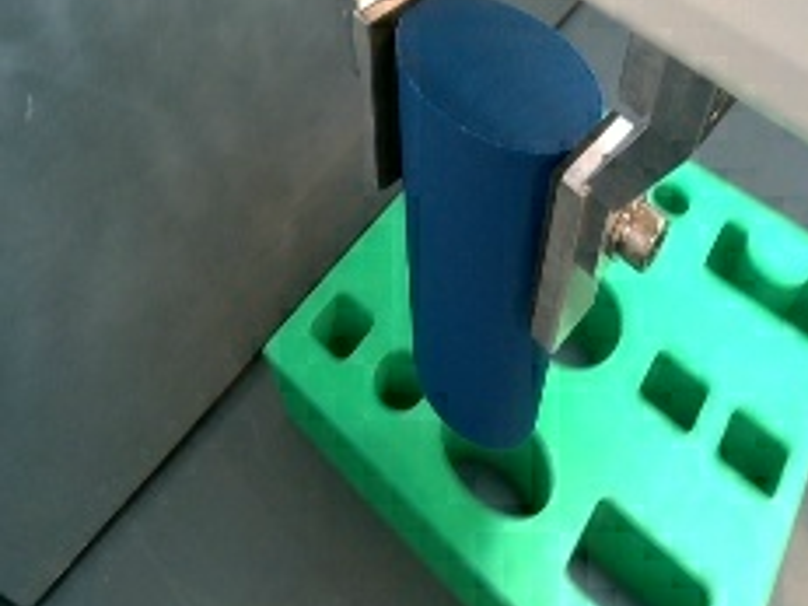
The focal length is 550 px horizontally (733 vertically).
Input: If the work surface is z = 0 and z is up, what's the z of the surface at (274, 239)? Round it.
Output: Around 3 centimeters
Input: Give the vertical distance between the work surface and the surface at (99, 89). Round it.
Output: Around 11 centimeters
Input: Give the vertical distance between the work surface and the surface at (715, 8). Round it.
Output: Around 24 centimeters
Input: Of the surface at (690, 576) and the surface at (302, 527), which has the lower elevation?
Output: The surface at (302, 527)
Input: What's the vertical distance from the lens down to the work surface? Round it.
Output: Around 27 centimeters
